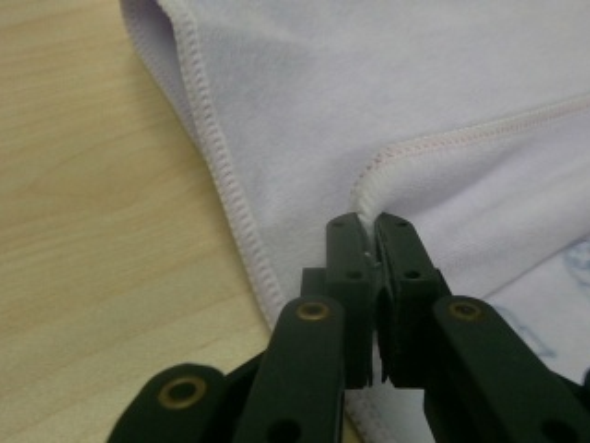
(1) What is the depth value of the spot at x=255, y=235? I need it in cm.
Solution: The depth of the spot at x=255, y=235 is 10.1 cm.
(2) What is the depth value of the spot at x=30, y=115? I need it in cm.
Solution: The depth of the spot at x=30, y=115 is 13.8 cm.
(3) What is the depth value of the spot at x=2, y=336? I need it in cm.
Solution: The depth of the spot at x=2, y=336 is 10.4 cm.
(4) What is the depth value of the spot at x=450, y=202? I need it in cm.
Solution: The depth of the spot at x=450, y=202 is 13.3 cm.
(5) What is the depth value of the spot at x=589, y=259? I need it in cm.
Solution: The depth of the spot at x=589, y=259 is 13.3 cm.
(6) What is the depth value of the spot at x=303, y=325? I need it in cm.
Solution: The depth of the spot at x=303, y=325 is 6.7 cm.
